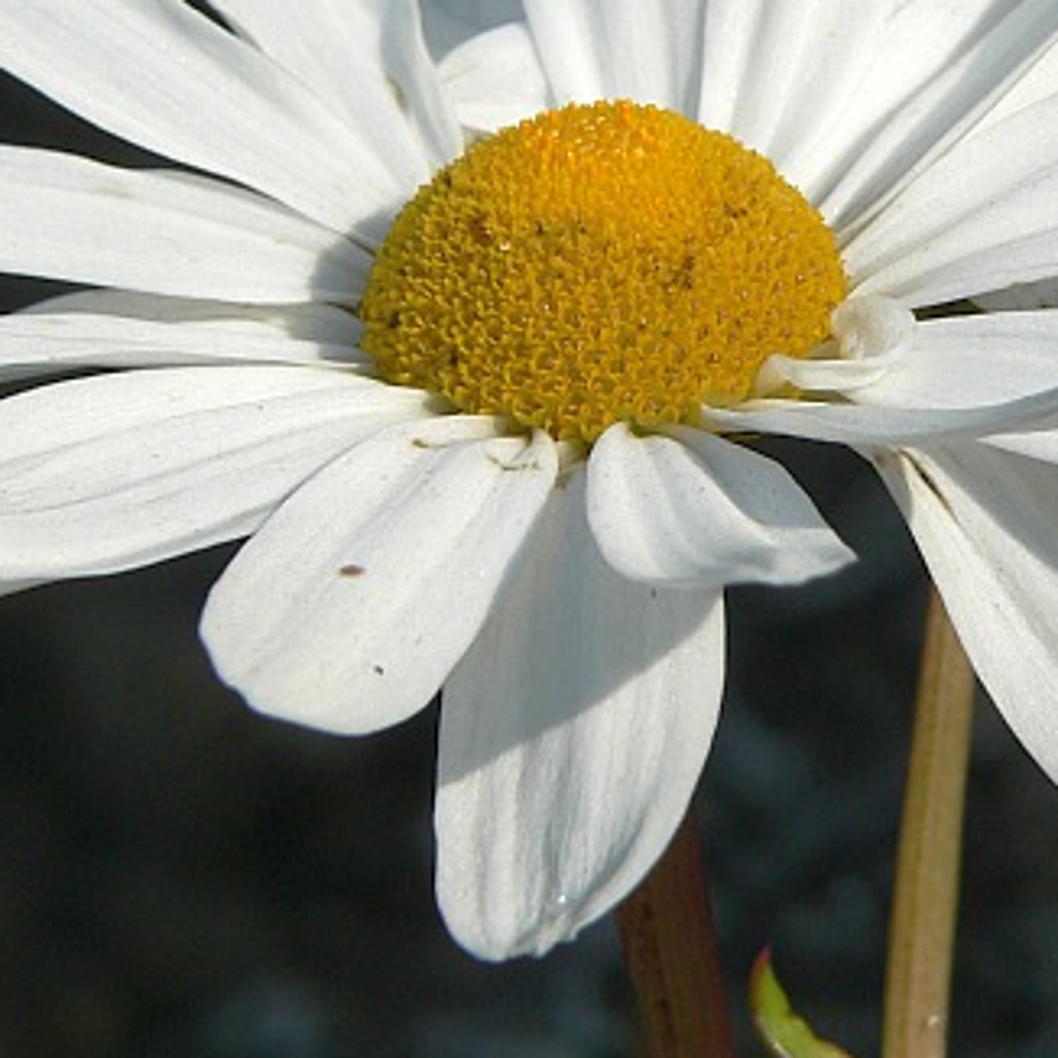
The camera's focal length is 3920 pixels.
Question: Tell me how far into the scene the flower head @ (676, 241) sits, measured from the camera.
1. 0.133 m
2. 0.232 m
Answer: 1. 0.133 m

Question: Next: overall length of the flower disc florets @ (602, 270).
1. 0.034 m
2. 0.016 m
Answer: 2. 0.016 m

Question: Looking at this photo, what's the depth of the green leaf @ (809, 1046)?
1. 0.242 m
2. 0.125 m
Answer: 2. 0.125 m

